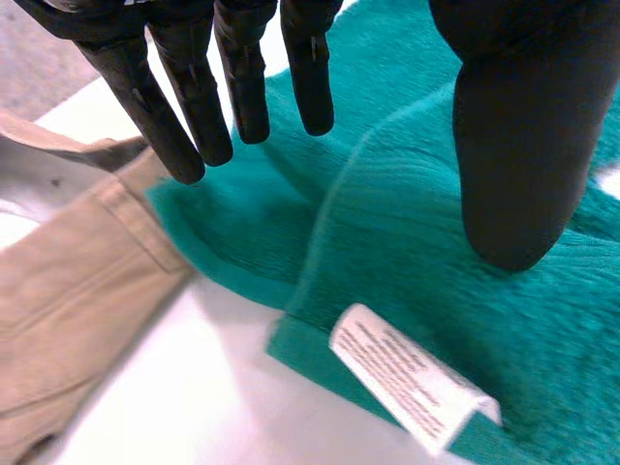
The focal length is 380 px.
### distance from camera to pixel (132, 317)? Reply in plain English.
That's 18.8 cm.

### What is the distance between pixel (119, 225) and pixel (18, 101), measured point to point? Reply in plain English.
Around 44.3 cm, point to point.

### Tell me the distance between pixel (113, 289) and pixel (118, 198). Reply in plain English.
Just about 4.6 cm.

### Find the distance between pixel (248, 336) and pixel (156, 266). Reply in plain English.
~6.2 cm

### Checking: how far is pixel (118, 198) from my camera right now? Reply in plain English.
17.8 cm or so.

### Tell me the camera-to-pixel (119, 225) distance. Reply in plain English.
Roughly 18.3 cm from the viewpoint.

